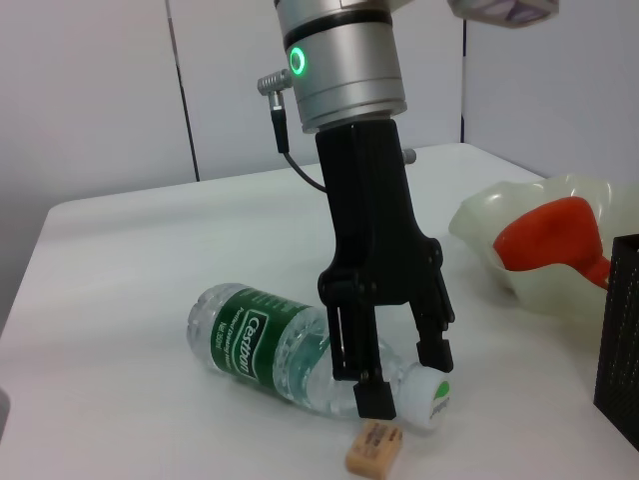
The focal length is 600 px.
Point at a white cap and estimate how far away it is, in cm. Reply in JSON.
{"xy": [431, 397], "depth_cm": 33.0}
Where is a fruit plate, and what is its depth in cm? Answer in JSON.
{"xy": [559, 292], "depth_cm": 43.1}
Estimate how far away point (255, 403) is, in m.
0.395
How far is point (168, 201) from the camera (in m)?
0.776
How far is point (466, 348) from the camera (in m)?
0.434
